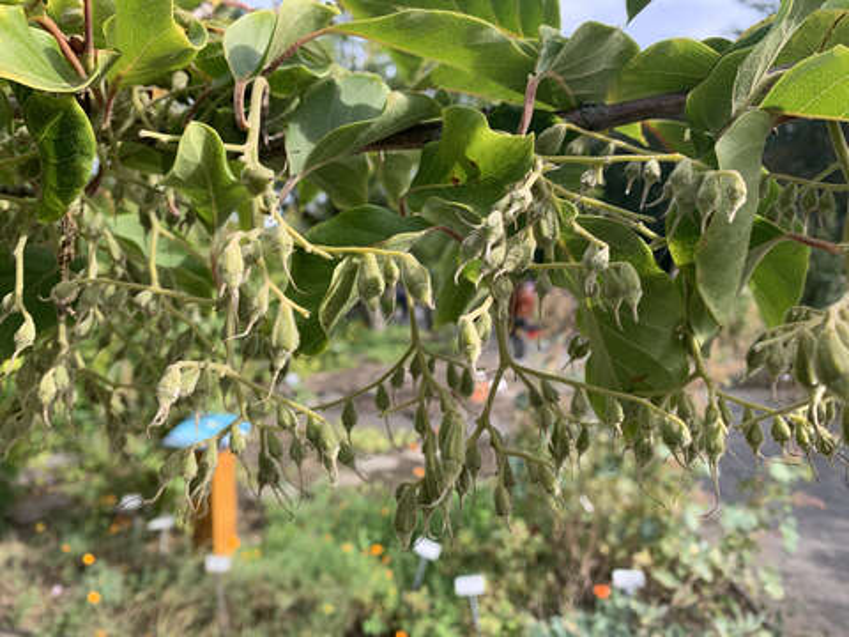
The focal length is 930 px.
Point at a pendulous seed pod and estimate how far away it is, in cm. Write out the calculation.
Location: (338, 294)
Endpoints: (324, 330), (351, 259)
Size in the image = sqrt((351 - 324)**2 + (330 - 259)**2) = 76 px
Real size ~ 2.3 cm
Depth = focal length * real size / size in the image = 930 * 2.3 / 76 = 28.1 cm
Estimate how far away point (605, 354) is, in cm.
33.6
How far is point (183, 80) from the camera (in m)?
0.349
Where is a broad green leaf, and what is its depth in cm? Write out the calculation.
Location: (738, 232)
Endpoints: (717, 321), (754, 110)
Size in the image = sqrt((754 - 717)**2 + (321 - 110)**2) = 214 px
Real size ~ 6.0 cm
Depth = focal length * real size / size in the image = 930 * 6.0 / 214 = 26.1 cm
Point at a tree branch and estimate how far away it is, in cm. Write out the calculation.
Location: (573, 115)
Endpoints: (266, 151), (683, 105)
Size in the image = sqrt((683 - 266)**2 + (151 - 105)**2) = 420 px
Real size ~ 14.5 cm
Depth = focal length * real size / size in the image = 930 * 14.5 / 420 = 32.1 cm
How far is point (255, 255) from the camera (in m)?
0.259
